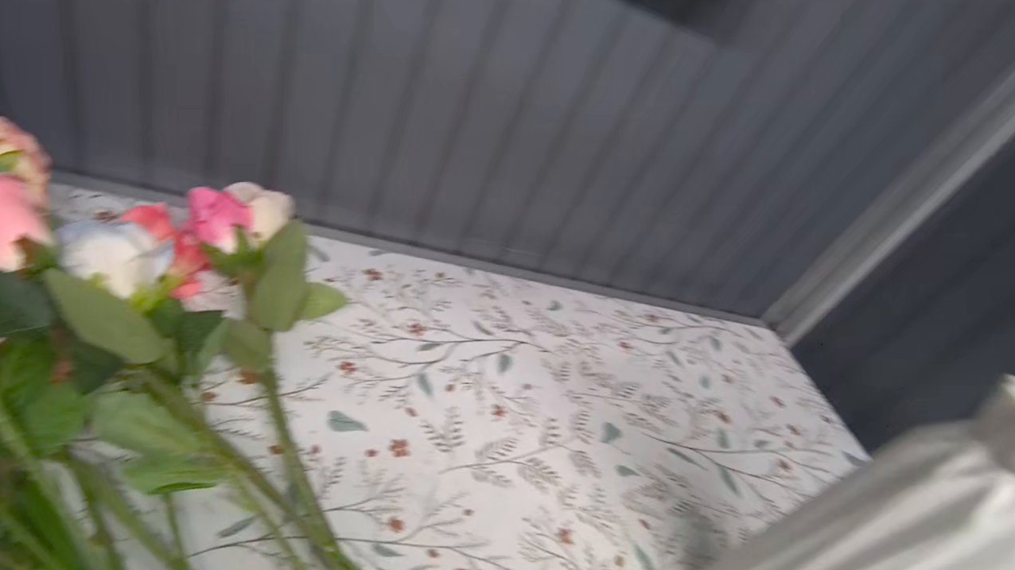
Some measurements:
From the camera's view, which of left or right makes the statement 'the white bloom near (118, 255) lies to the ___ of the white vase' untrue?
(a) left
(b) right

b

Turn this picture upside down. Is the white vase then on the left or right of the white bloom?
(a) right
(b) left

b

